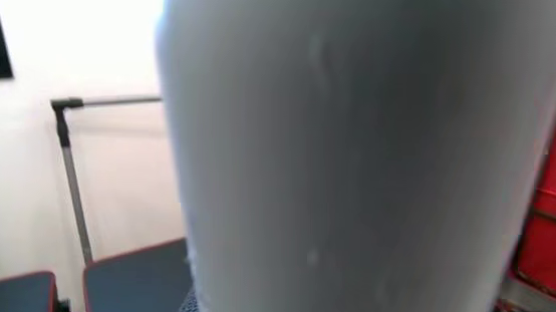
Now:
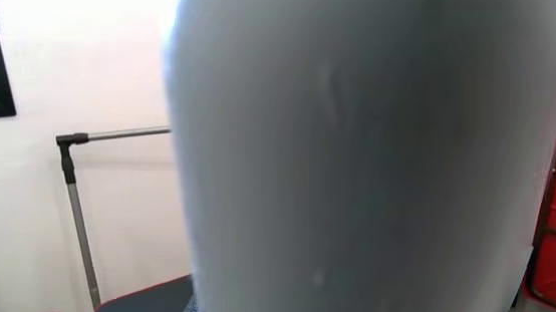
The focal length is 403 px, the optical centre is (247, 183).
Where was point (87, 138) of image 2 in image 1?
[82, 103]
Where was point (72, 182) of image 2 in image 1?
[67, 145]
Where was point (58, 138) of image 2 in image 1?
[53, 102]
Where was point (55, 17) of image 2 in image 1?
out of view
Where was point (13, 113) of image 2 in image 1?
[10, 76]
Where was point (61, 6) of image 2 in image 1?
out of view
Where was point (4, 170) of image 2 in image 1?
[1, 131]
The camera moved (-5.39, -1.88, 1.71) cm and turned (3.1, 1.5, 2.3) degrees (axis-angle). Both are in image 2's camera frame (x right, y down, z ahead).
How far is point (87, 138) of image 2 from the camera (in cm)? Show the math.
Same point in image 1: (82, 103)
Lens distortion: small
Corrected for the turn = (82, 103) rotated by (-3.1, -1.5, -2.3) degrees = (68, 132)
Shift in x = 68 - 87 = -19 px
Pixels from centre = 68 - 247 = -179 px
Depth = (focal length · move right - pixels from centre · move ahead) / shift = (403 · (-5.39) - (-179) · 1.71) / (-19) = (-2172.17 - (-306.09)) / (-19) = -1866.08 / (-19) = 98.2 cm
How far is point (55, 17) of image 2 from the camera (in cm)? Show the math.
Same point in image 1: out of view, so can't triangulate
Estimated depth ≈ 91.1 cm
